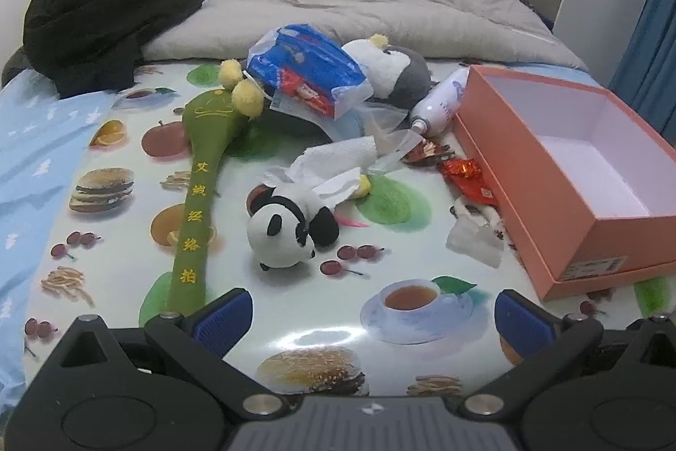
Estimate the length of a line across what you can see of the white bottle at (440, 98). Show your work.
Real size ≈ 5.4 cm
Opposite edges: (431, 89), (455, 113)
Size in the image = √((455 - 431)² + (113 - 89)²) = 34 px
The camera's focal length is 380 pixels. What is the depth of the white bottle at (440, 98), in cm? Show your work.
Depth = focal length × real size / size in the image = 380 × 5.4 / 34 = 60.4 cm
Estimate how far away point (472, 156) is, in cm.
54.1
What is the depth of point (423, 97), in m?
0.57
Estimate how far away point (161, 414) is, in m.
0.05
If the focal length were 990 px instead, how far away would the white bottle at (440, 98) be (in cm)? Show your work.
Depth = focal length × real size / size in the image = 990 × 5.4 / 34 = 157.2 cm
